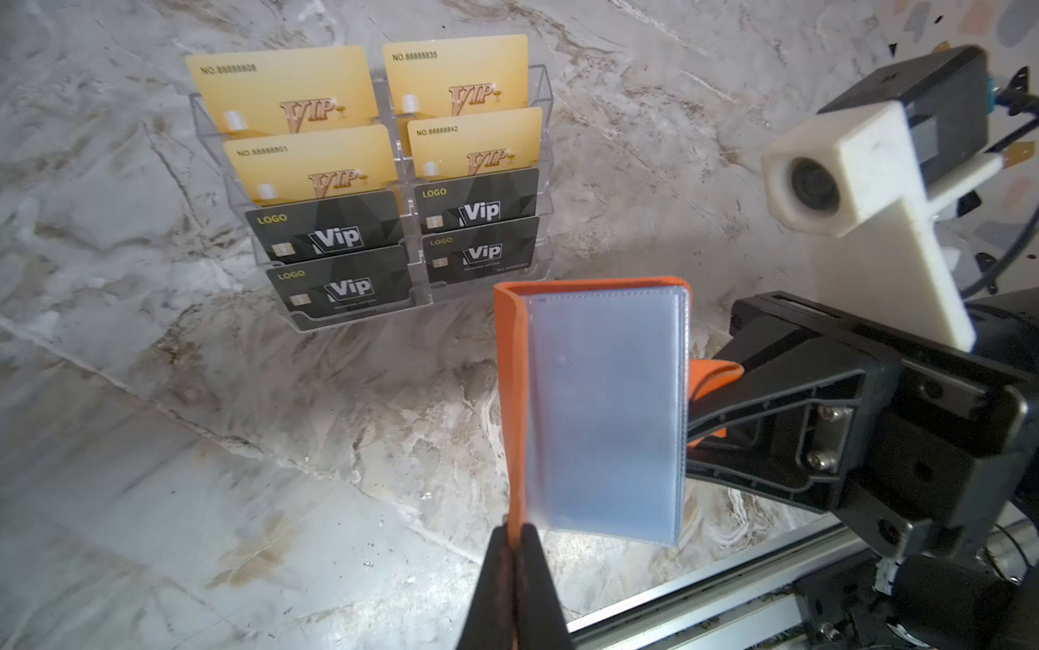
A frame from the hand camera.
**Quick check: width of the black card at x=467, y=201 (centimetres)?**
3.2 cm

